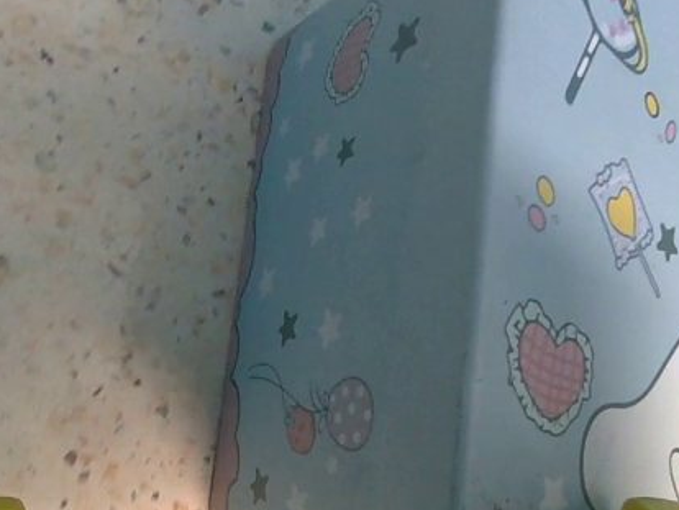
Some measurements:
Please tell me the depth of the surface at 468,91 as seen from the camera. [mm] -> 87 millimeters
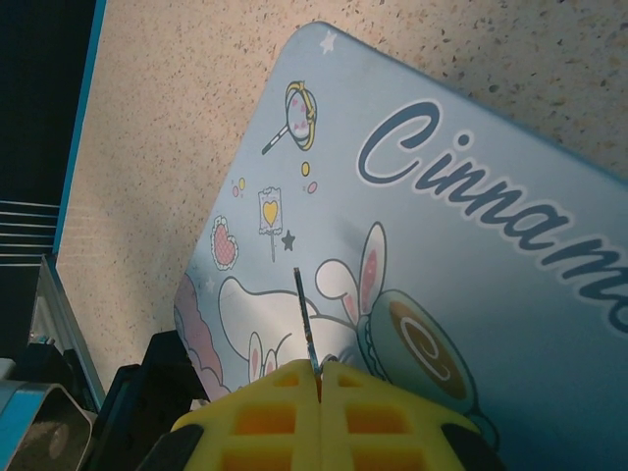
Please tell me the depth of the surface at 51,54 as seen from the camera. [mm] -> 521 millimeters
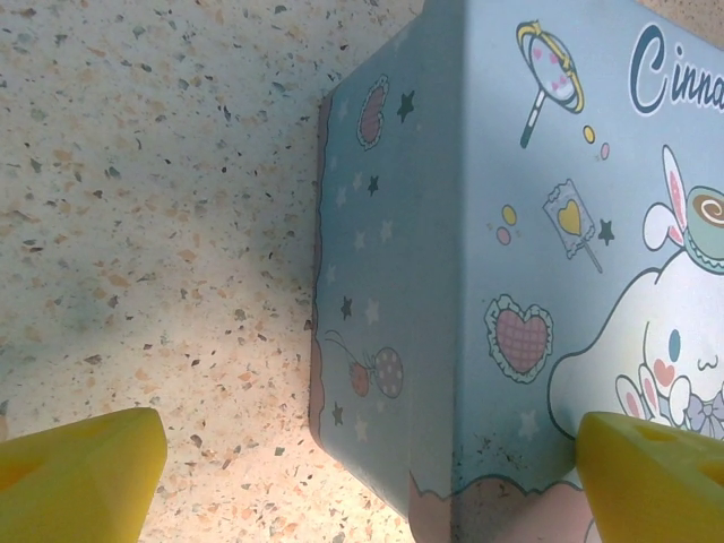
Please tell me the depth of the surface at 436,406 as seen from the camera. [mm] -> 83 millimeters
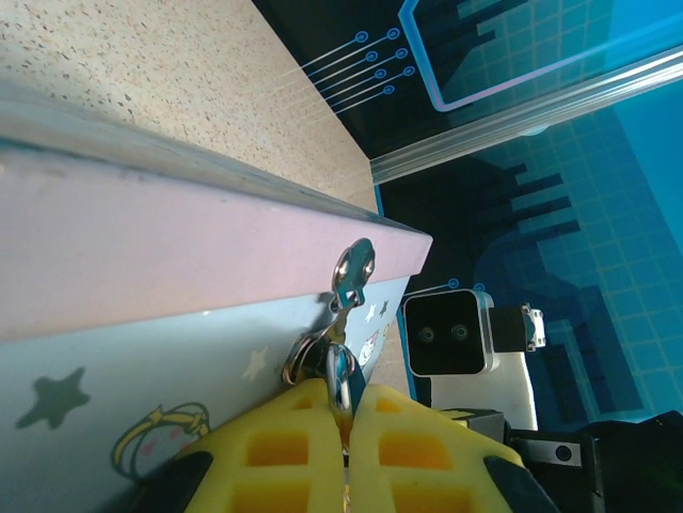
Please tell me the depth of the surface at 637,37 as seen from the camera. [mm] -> 610 millimeters
